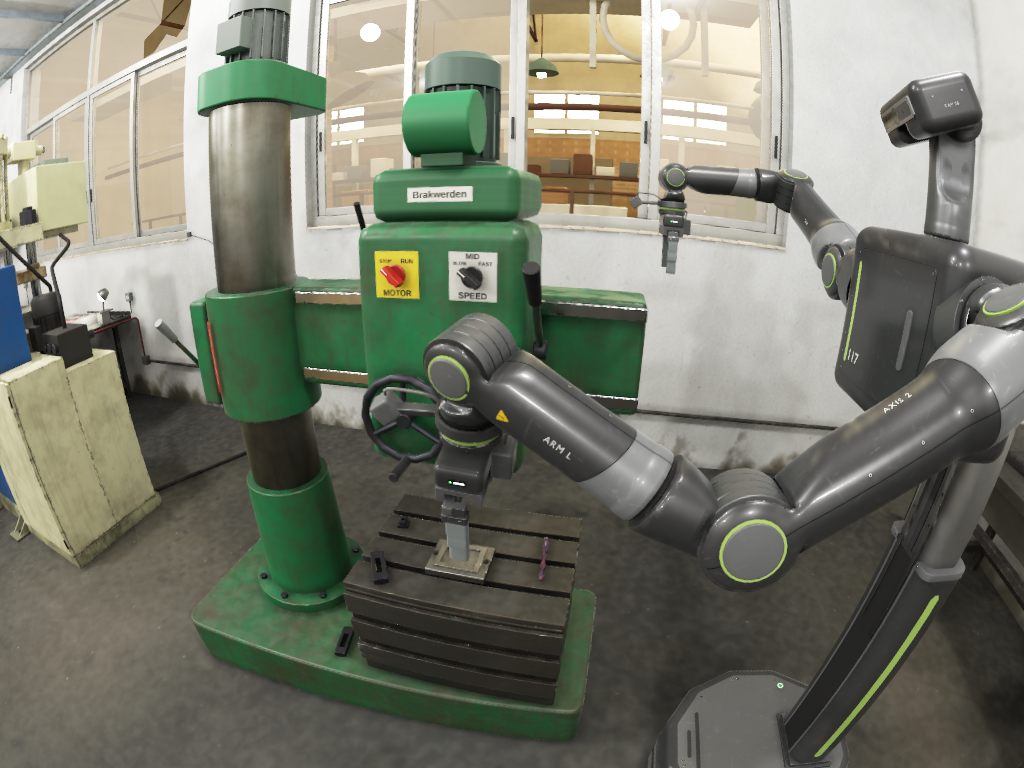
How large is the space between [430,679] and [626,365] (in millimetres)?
981

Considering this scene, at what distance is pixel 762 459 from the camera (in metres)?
2.55

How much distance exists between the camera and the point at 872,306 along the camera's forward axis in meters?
0.56

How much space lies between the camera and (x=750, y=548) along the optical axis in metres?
0.35

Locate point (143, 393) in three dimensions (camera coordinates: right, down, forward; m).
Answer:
(-3.212, 0.083, 3.454)

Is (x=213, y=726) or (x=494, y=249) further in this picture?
(x=213, y=726)

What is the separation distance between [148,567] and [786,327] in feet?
10.81

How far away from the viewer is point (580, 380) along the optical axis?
1.07m

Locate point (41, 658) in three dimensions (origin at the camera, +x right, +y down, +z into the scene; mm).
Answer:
(-1816, 1060, 1051)

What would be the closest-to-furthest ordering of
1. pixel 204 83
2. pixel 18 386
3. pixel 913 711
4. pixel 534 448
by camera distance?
1. pixel 534 448
2. pixel 204 83
3. pixel 913 711
4. pixel 18 386

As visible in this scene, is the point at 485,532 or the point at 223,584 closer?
the point at 485,532

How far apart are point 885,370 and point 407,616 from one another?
3.544 ft

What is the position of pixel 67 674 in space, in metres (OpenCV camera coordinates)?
(-1.631, 1.066, 1.043)

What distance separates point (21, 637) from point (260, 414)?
1.66 meters

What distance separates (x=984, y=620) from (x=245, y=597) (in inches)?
118.87

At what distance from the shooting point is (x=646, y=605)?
66.90 inches

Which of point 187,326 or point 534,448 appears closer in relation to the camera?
point 534,448

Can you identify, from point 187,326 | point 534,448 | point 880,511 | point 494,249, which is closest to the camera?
point 534,448

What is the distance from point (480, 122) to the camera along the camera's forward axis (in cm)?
78.2

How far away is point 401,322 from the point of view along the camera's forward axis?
0.87 metres

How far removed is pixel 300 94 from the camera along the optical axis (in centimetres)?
104.7

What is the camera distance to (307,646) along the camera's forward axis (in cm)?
125.6

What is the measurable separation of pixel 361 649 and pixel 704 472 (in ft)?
6.83
